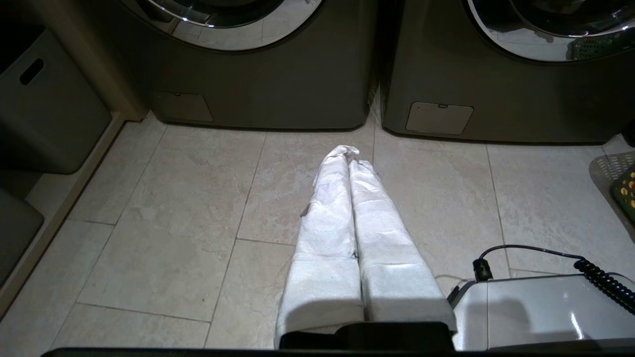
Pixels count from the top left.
Input: The point at (96, 259) and the point at (387, 134): which is further from the camera? Format: JSON
Output: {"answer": "point at (387, 134)"}
Input: Camera distance of the point at (183, 107)? Answer in mm. Format: JSON
Output: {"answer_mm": 1009}
Input: From where this photo was taken, how far away is the point at (551, 183)? Answer in mm. Format: JSON
Output: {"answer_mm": 902}
Input: Distance of the point at (360, 126) from the lens? Answer in mm. Format: JSON
Output: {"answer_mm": 1052}
